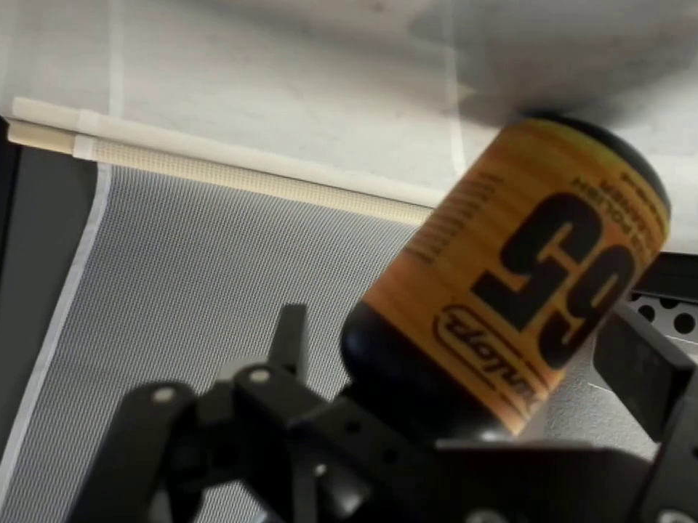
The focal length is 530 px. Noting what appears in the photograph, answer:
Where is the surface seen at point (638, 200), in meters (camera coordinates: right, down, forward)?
(0.063, -0.013, 0.116)

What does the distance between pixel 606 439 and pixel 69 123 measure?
674mm

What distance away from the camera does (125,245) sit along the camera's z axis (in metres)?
0.432

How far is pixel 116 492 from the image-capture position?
0.083 metres

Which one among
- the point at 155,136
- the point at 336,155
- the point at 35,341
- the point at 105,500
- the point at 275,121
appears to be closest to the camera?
the point at 105,500

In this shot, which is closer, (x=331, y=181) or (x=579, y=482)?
(x=579, y=482)

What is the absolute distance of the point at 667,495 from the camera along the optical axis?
0.073 metres

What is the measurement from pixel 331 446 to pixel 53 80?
17.3 cm

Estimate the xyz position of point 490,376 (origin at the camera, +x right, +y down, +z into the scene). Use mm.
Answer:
(29, 24, 111)

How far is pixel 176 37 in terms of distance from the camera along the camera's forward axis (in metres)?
0.124

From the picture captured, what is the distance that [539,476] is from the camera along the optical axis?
0.290 ft

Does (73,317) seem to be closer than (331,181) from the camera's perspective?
No

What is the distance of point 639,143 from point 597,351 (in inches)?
2.39

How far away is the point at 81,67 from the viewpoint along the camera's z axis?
0.167m

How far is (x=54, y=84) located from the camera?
19.7cm

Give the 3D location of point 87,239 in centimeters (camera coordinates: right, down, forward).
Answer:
(-20.7, -1.8, 42.3)

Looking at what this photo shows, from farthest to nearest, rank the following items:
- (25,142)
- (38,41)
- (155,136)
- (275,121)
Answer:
(25,142) > (155,136) > (275,121) > (38,41)

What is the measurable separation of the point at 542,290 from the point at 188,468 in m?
0.082

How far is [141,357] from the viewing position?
0.441m

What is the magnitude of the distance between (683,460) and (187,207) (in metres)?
0.413

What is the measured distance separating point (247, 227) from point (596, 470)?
1.313 feet

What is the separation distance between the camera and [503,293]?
0.368ft
